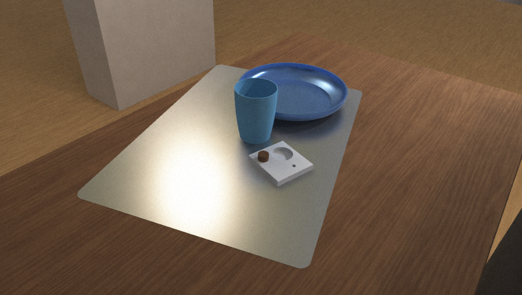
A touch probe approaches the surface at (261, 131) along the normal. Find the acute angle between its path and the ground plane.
around 8 degrees

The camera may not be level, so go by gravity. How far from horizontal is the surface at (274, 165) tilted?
around 0 degrees

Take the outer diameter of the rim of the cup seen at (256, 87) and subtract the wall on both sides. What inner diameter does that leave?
around 0.076 m

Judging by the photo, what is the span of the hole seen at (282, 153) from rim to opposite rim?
around 0.039 m

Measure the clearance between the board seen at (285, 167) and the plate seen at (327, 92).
around 0.061 m

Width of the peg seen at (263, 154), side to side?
around 0.019 m

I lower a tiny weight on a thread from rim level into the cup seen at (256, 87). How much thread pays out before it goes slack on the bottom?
around 0.100 m

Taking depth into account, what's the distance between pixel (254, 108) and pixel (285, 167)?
around 0.115 m

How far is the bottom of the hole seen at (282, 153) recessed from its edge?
around 0.009 m

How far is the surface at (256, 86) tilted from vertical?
around 2 degrees

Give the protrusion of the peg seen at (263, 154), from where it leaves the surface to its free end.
around 0.011 m

